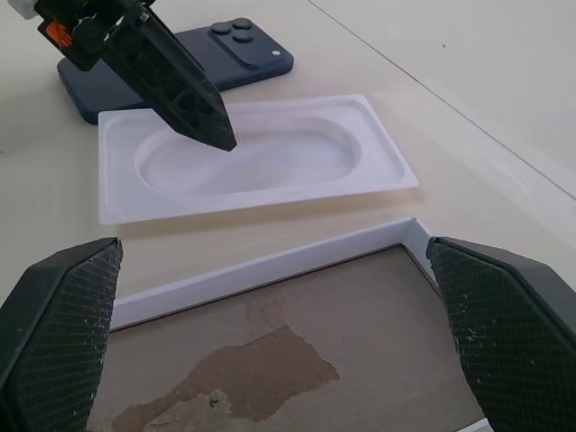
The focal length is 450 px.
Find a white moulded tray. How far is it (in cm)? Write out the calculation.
Location: (304, 149)
Edges: (100, 169), (389, 137)
Apparent size = √((389 − 100)² + (169 − 137)²) = 291 px
Real size ≈ 17.5 cm
Distance = focal length × real size / apparent size = 450 × 17.5 / 291 = 27.1 cm
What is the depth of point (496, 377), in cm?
7.5
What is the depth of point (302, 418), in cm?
16.4
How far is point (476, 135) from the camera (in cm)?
29.6
